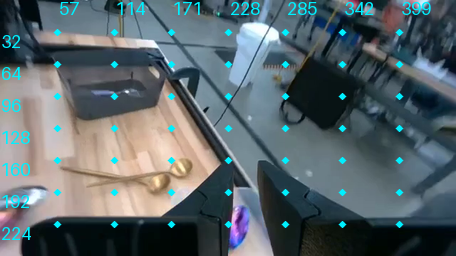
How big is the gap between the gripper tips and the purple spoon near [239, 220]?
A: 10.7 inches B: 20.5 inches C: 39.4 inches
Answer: A: 10.7 inches
